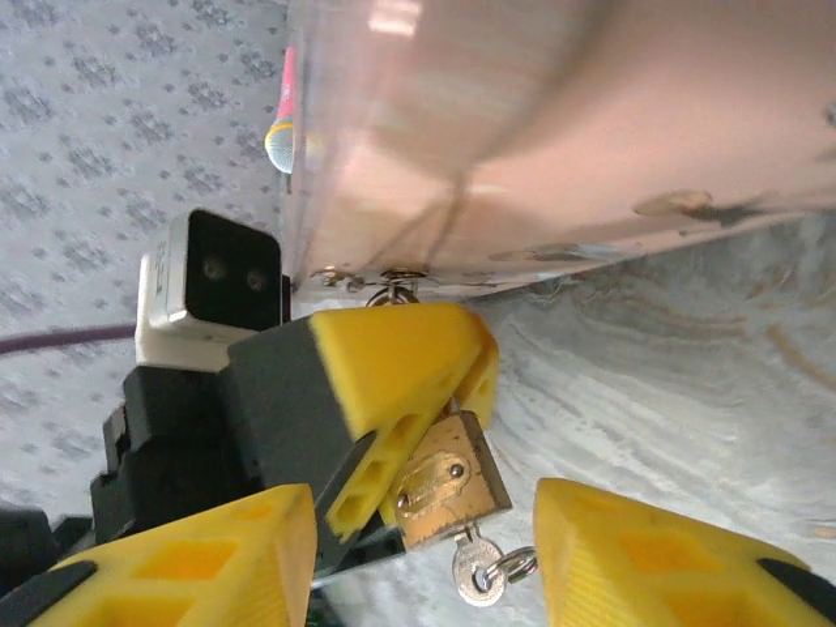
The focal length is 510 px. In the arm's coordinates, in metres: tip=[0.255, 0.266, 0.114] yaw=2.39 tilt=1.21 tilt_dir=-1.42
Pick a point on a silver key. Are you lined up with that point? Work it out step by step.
Silver key: pixel (477, 551)
Going straight down, the gripper lands at: (756, 467)
Error right in the picture ≈ -0.024 m
Error up in the picture ≈ -0.017 m
Picture right, in the arm's axes = (cos(yaw), sin(yaw)) = (cos(2.39), sin(2.39)) = (-0.731, 0.683)
Picture up, in the arm's axes = (-sin(yaw), cos(yaw)) = (-0.683, -0.731)
Move = error right * picture right + error up * picture up = -0.024 * (-0.731, 0.683) + (-0.017) * (-0.683, -0.731) = (0.029, -0.004) m
New position = tip + move = (0.255, 0.266) + (0.029, -0.004) = (0.284, 0.262) m
Distance to move = sqrt(0.029^2 + (-0.004)^2) = 0.029 m
Lined up (within 0.02 m)? 0.029 >= 0.02, so no
